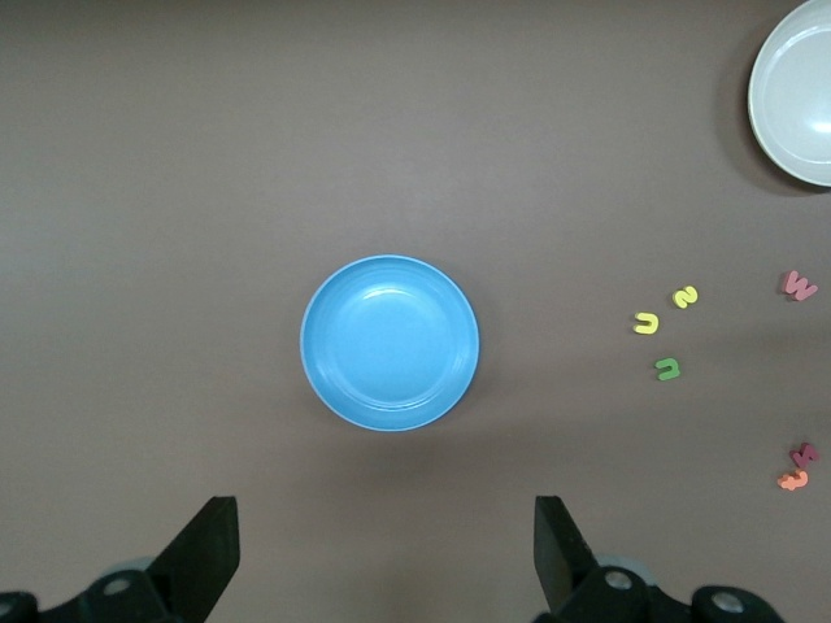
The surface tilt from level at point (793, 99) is 2°.
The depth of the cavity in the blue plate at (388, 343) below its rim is 1.7 centimeters.
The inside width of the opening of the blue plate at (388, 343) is 18.5 centimeters.
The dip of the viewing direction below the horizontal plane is 85°.
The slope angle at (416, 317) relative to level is 1°.
